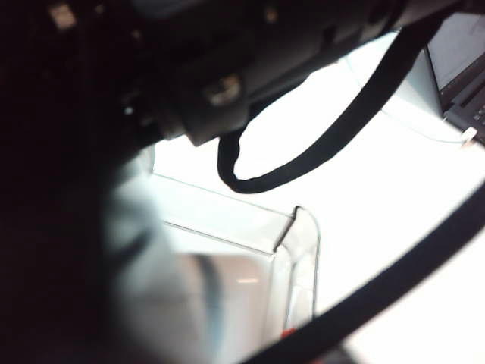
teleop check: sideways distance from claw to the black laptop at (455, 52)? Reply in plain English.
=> Seen from the wrist camera, the black laptop at (455, 52) is offset from the fingertips by 239 mm to the right.
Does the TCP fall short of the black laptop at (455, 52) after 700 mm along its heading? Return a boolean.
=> false
